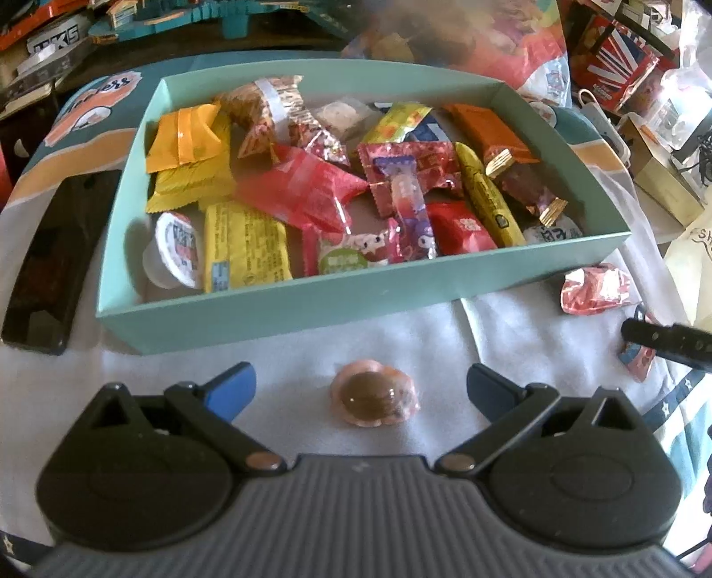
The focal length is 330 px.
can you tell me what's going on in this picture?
a black gripper is over a small brown candy in a clear wrapper on a pale cloth, with a teal box full of colourful wrapped snacks behind it and a black phone to the left.
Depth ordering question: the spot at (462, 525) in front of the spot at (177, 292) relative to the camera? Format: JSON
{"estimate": true}
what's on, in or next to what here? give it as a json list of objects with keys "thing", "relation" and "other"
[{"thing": "wrapped snacks", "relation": "in", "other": "teal box"}, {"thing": "teal box", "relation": "on", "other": "cloth"}, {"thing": "black phone", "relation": "next to", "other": "teal box"}]
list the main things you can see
teal box, wrapped snacks, black phone, cloth, gripper, background clutter
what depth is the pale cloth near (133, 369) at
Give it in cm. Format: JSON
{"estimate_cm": 15.5}
